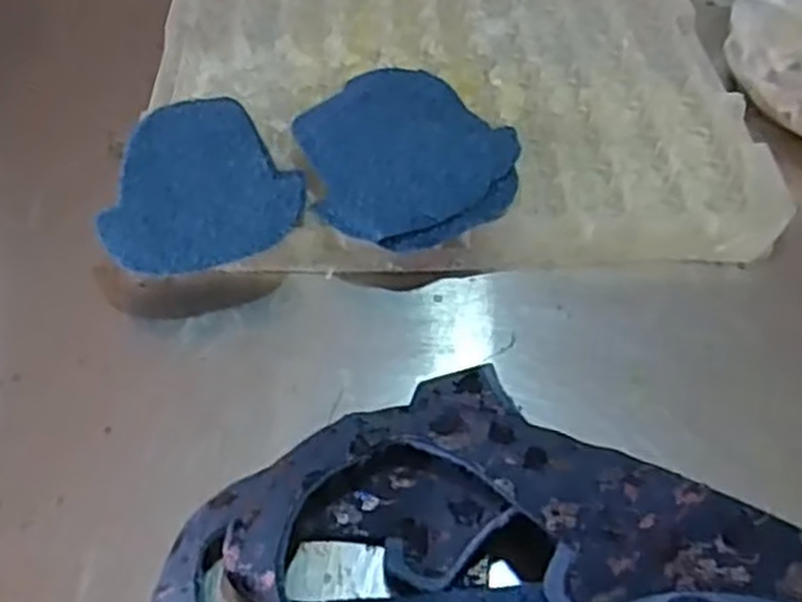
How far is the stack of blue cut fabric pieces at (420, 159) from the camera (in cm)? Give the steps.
Edges: (297, 145), (520, 145)
Actual span ≈ 15.5 cm
Apparent span = 520 − 297 = 223 px
Focal length ≈ 830 px
Depth = focal length × actual span ÷ apparent span = 830 × 15.5 ÷ 223 = 57.7 cm
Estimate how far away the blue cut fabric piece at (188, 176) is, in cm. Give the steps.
Edges: (98, 214), (302, 214)
Actual span ≈ 13.7 cm
Apparent span = 302 − 98 = 204 px
Depth = focal length × actual span ÷ apparent span = 830 × 13.7 ÷ 204 = 55.7 cm
